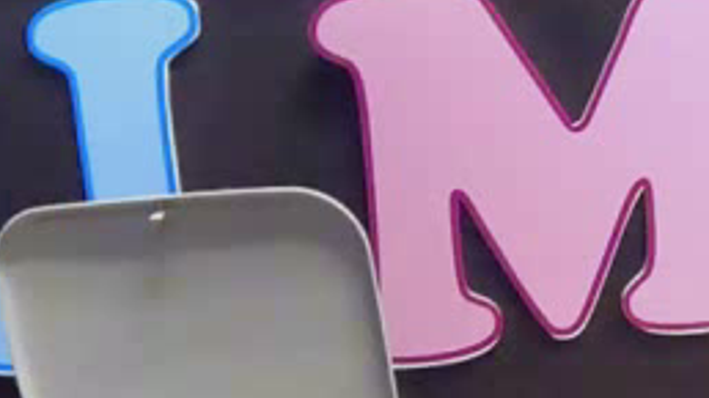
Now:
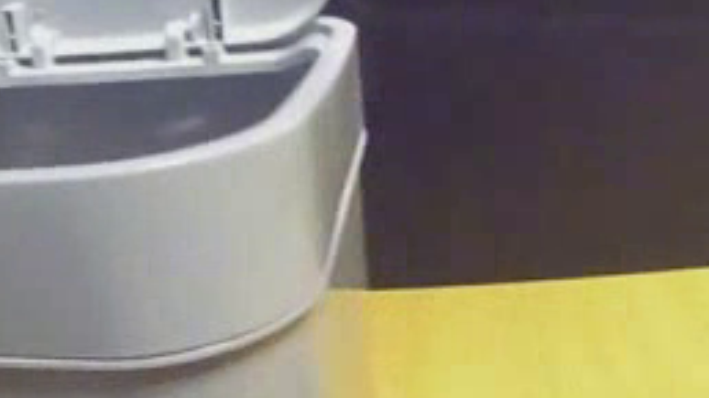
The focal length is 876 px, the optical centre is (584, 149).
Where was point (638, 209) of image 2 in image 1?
out of view
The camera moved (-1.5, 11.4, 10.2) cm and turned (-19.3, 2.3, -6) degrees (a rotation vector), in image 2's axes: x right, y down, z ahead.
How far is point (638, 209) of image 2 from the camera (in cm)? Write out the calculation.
Match in image 1: out of view, so can't triangulate
Depth ≈ 70.6 cm
